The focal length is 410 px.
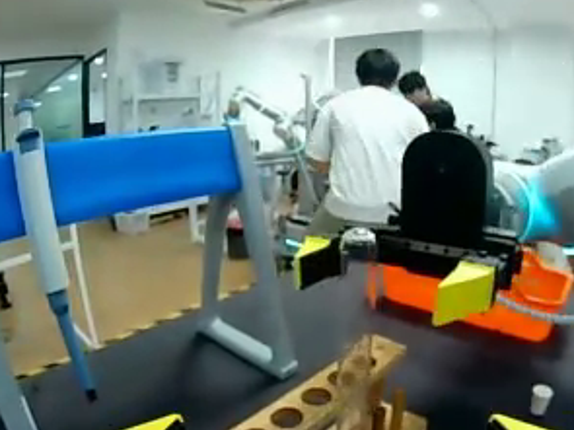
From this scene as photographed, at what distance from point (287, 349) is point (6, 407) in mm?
297

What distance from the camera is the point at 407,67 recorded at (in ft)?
17.84

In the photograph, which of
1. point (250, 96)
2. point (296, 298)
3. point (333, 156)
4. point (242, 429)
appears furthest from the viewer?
point (250, 96)

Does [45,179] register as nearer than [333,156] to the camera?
Yes

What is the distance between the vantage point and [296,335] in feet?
1.73

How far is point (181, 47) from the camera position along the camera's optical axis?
4.82 meters

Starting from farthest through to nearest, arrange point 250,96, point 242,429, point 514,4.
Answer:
point 514,4
point 250,96
point 242,429

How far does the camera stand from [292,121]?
3.14m

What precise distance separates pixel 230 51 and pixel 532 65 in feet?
12.70

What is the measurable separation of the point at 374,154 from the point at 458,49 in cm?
428.5

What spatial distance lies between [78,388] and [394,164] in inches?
55.97

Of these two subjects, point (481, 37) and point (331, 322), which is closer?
point (331, 322)

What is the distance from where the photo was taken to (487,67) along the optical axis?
15.186 feet

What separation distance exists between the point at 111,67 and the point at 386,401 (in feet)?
16.47

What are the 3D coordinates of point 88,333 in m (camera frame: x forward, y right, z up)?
(2.075, -1.137, -0.626)

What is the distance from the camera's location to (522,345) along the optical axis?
466mm

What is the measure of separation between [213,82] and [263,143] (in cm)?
128.3

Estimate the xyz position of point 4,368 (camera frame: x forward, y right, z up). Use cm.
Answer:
(23.9, -21.4, -10.3)

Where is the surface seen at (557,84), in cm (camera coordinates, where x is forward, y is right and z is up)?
(399.7, 312.8, 168.4)

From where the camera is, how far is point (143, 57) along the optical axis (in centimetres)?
450.3

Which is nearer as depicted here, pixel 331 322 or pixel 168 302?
pixel 331 322

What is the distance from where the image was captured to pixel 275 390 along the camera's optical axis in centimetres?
41.1

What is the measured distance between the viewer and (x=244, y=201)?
0.42 metres
